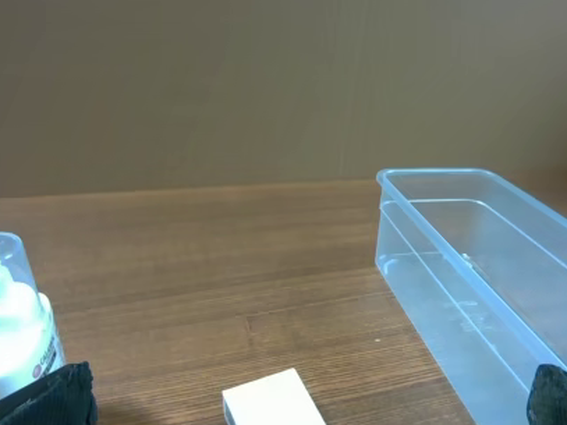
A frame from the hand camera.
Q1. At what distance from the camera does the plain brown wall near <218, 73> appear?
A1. Maybe 55.0 cm.

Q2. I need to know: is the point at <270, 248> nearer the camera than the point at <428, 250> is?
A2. no

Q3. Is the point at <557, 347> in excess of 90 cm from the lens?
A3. no

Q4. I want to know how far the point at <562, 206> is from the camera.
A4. Roughly 62.3 cm from the viewpoint.

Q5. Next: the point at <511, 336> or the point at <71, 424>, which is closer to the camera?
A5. It's the point at <71, 424>.

